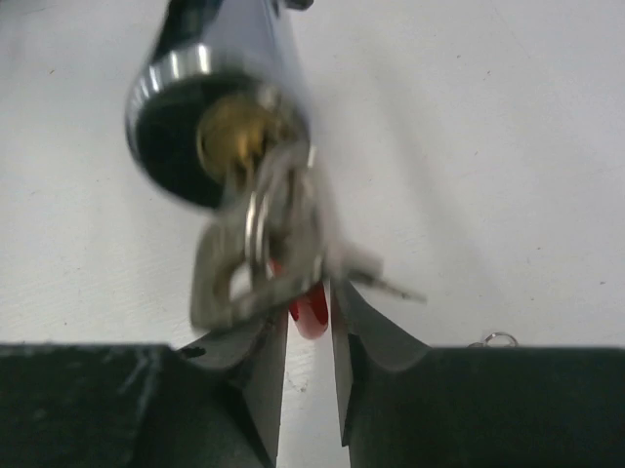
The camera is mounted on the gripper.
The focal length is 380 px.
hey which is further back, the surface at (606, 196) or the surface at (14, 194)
The surface at (14, 194).
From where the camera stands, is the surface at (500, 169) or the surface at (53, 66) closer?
The surface at (500, 169).
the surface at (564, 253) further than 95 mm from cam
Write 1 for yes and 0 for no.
1
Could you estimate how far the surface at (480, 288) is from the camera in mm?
Approximately 230 mm.
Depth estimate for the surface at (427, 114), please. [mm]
Approximately 283 mm.
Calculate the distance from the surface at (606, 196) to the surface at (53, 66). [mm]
Approximately 462 mm.
